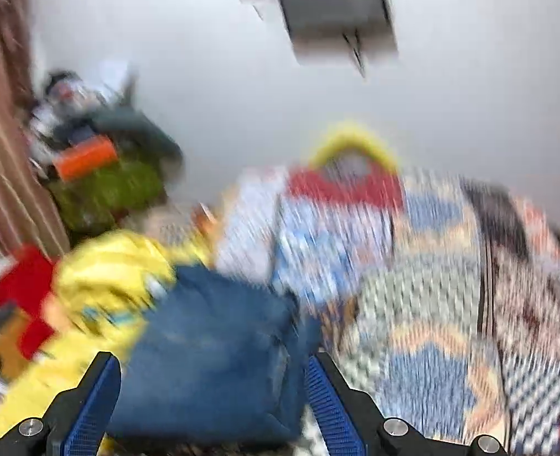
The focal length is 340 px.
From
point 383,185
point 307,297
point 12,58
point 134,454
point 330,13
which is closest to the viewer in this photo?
point 134,454

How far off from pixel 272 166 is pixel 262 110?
0.261 meters

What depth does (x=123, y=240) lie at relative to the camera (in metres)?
0.599

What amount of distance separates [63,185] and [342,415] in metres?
1.572

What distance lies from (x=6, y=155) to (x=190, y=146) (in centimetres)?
92.4

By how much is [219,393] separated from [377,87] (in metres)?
1.266

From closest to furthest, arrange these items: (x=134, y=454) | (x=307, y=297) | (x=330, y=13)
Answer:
(x=134, y=454), (x=307, y=297), (x=330, y=13)

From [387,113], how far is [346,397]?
1.354 m

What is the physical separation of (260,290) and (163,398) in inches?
7.14

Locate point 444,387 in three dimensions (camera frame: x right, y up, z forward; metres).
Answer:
(0.182, -0.155, 0.299)

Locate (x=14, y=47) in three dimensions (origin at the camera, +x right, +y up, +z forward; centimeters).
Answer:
(-134.3, 107.7, 123.9)

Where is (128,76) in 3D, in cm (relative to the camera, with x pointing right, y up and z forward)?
(-68.9, 76.4, 141.8)

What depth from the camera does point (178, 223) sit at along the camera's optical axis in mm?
978

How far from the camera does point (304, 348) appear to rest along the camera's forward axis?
1.141ft

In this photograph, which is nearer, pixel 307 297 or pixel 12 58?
pixel 307 297

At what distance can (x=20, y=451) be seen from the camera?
0.048 metres

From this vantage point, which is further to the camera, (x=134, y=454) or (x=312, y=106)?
(x=312, y=106)

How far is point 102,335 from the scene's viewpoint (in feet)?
1.409

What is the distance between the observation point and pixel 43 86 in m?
1.485

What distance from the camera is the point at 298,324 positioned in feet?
1.242

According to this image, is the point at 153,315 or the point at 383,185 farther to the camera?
the point at 383,185

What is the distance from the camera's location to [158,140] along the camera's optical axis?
1.458 meters

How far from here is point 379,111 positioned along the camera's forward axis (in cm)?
127.6
